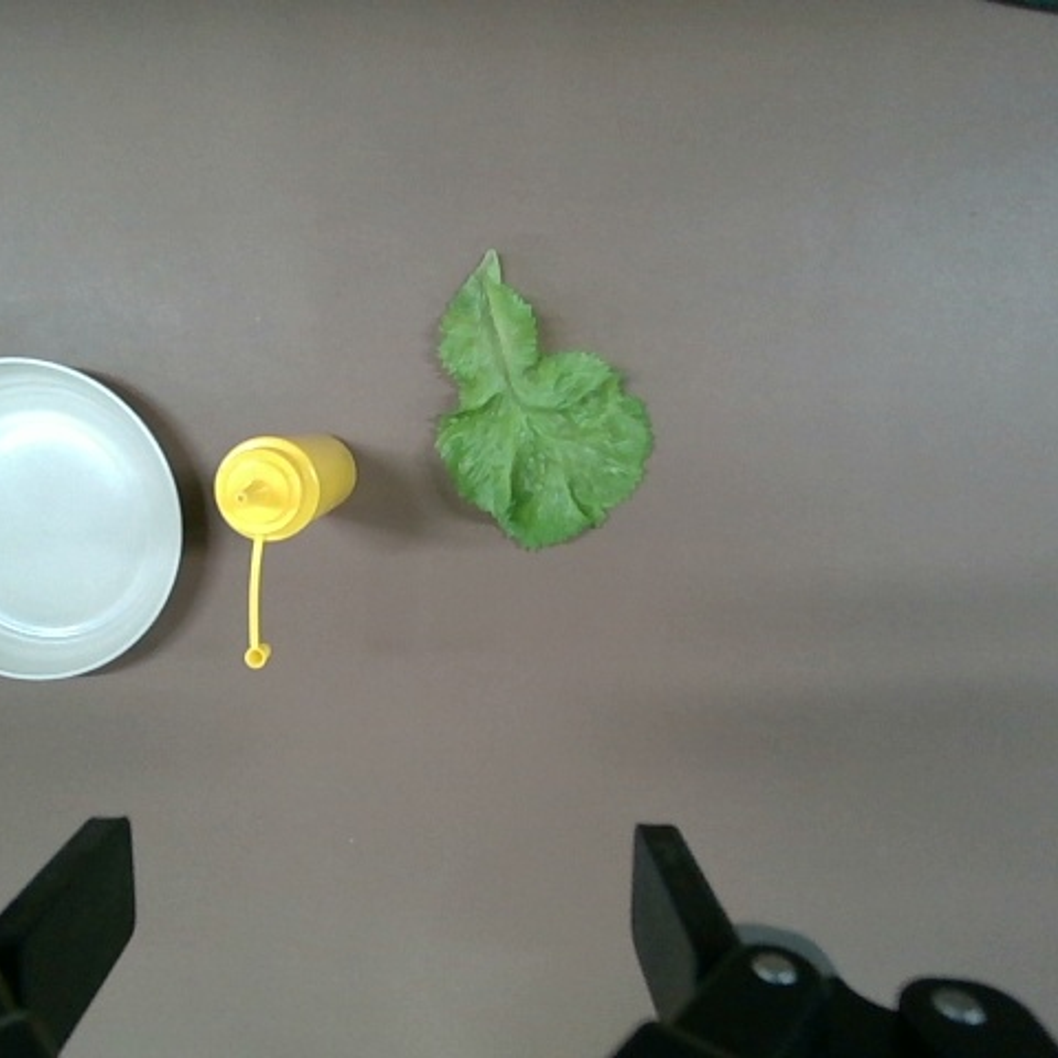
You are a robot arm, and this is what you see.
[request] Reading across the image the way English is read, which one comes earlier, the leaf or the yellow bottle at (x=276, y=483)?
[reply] the yellow bottle
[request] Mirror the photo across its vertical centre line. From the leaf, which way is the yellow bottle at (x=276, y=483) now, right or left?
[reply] right
